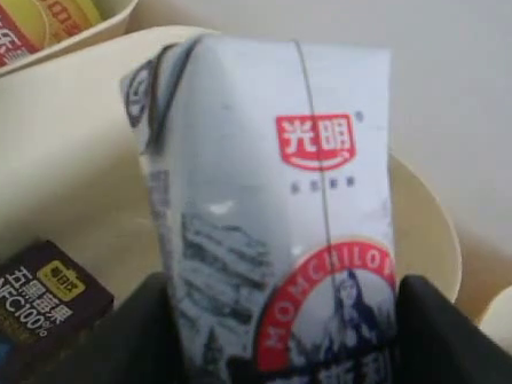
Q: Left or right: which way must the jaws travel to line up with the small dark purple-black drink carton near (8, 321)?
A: Left
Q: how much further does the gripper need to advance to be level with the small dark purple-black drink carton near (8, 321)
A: Around 0.119 meters
